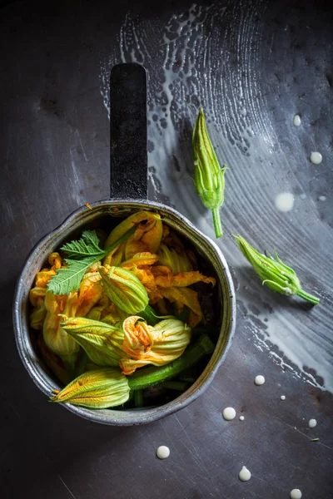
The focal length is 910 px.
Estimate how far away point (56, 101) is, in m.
0.81
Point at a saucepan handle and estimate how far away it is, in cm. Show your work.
Pixel: (128, 132)
Endpoints: (128, 62), (128, 197)
Span in the image = 197 - 62 = 135 px
True span ≈ 10.5 cm
Distance = focal length · true span / span in the image = 910 · 10.5 / 135 = 70.8 cm
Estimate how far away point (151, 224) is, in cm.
71.0
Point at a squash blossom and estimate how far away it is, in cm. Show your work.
Pixel: (207, 171)
Endpoints: (201, 108), (219, 236)
Span in the image = √((219 - 201)² + (236 - 108)²) = 129 px
True span ≈ 11.1 cm
Distance = focal length · true span / span in the image = 910 · 11.1 / 129 = 78.3 cm
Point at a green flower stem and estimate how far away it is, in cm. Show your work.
Pixel: (172, 367)
Endpoints: (130, 387), (213, 343)
Span in the image = √((213 - 130)² + (387 - 343)²) = 94 px
True span ≈ 7.4 cm
Distance = focal length · true span / span in the image = 910 · 7.4 / 94 = 71.6 cm
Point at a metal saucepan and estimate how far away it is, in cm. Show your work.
Pixel: (111, 208)
Endpoints: (118, 422), (131, 63)
Span in the image = √((131 - 118)² + (422 - 63)²) = 359 px
True span ≈ 27.7 cm
Distance = focal length · true span / span in the image = 910 · 27.7 / 359 = 70.2 cm
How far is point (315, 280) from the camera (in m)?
0.81
